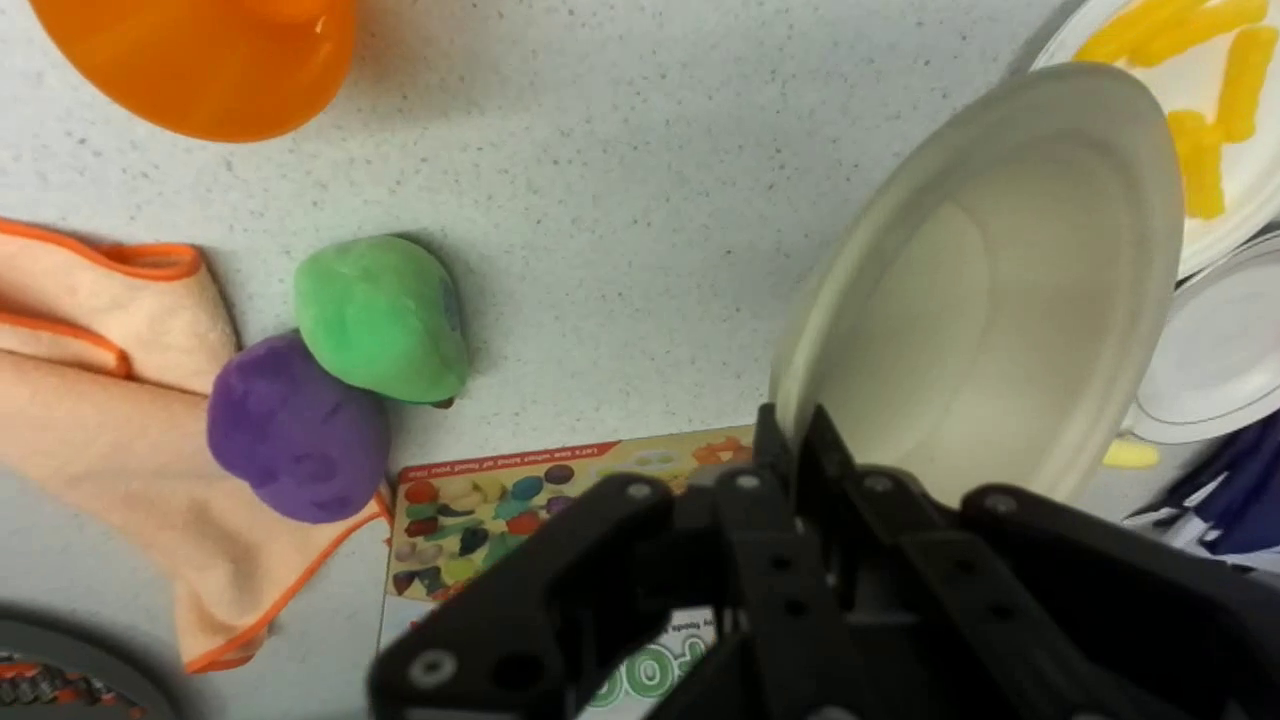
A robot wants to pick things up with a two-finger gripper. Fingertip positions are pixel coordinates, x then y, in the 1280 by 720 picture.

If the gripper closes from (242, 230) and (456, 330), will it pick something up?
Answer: No

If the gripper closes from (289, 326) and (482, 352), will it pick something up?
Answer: Yes

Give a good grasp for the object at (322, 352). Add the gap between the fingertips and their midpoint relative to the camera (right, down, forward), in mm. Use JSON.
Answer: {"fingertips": [[280, 341], [494, 311]], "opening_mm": 90, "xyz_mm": [-109, -15, 314]}

